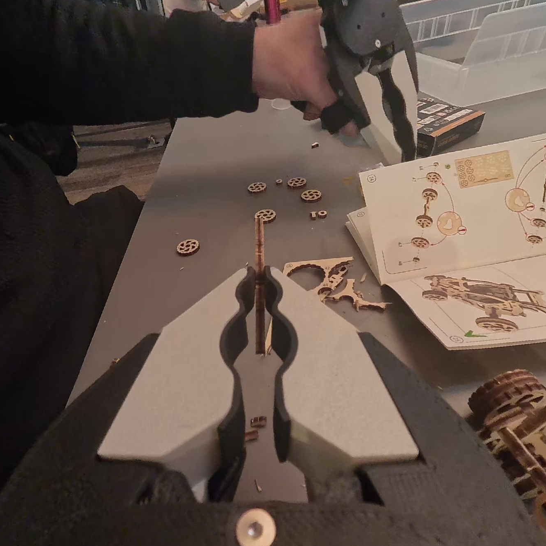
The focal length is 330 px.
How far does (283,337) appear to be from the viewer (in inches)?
4.03

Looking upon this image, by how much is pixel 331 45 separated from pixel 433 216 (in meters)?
0.166

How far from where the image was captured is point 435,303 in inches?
8.26

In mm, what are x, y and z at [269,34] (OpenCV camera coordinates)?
(-4, -221, 334)

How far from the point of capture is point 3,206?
22.1cm

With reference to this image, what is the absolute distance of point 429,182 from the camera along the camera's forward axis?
0.858ft

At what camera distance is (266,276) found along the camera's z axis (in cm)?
12.4

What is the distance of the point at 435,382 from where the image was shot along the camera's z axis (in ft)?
0.625

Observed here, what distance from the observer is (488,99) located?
0.501 metres

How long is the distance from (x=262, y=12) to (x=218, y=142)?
1296 millimetres

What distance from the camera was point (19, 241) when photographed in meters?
0.222

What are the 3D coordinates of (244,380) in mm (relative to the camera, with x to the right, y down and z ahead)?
(-18, 69, 204)

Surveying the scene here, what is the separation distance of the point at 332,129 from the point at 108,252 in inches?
10.03

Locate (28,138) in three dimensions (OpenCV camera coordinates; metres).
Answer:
(-0.881, -0.475, 1.203)

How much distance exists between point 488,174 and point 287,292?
0.751ft

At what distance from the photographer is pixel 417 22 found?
600 mm
